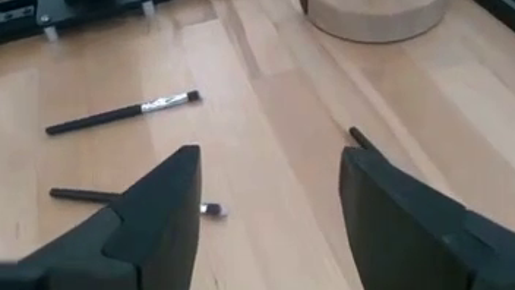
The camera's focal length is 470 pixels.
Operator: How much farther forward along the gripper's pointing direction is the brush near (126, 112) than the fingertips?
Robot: About 28.2 cm, forward only.
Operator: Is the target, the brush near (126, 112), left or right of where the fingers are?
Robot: left
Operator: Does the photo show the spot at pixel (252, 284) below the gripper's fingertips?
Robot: Yes.
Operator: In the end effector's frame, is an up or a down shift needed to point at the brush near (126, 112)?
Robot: It's down.
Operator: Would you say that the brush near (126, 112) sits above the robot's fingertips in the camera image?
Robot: Yes.
